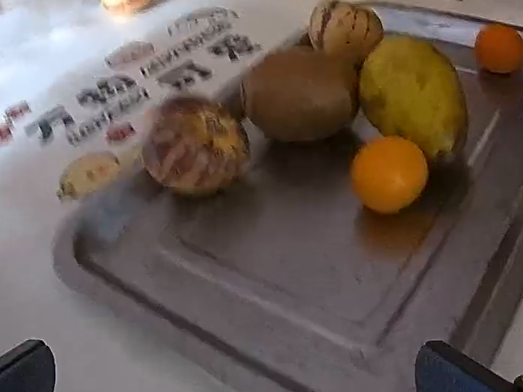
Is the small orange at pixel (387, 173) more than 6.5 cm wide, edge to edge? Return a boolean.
False
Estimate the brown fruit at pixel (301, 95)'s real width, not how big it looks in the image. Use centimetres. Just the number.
5.8
